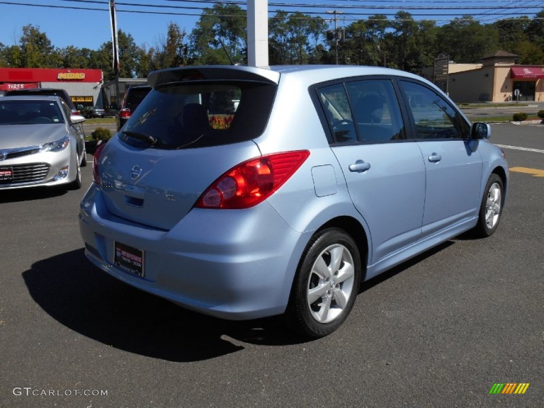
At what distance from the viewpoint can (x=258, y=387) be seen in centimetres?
284

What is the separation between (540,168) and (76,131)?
896cm

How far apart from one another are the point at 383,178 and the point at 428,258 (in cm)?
167

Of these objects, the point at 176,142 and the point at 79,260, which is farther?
the point at 79,260

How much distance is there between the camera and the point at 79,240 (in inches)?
218

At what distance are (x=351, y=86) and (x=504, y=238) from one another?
2.92 meters

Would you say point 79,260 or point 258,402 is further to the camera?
point 79,260

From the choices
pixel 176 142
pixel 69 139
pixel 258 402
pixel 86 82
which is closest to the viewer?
pixel 258 402

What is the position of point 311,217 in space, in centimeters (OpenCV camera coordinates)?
(23, 8, 305)

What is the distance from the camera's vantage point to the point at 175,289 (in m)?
3.00

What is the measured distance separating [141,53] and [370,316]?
265ft

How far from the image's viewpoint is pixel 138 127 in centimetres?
362

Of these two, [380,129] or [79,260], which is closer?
[380,129]

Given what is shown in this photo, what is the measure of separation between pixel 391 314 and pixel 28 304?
272 centimetres

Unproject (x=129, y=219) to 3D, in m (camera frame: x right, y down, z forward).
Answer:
(-0.93, 0.10, 3.35)

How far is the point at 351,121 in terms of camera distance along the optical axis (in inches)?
142

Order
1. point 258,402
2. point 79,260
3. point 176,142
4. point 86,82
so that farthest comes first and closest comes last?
1. point 86,82
2. point 79,260
3. point 176,142
4. point 258,402

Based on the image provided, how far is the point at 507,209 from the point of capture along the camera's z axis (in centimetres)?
688

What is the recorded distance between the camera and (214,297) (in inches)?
113

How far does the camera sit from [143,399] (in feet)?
8.92

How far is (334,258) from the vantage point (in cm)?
333

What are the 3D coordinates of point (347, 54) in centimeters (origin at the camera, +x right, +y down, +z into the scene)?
(1161, -2311, 7975)

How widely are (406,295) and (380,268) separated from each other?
1.47 feet
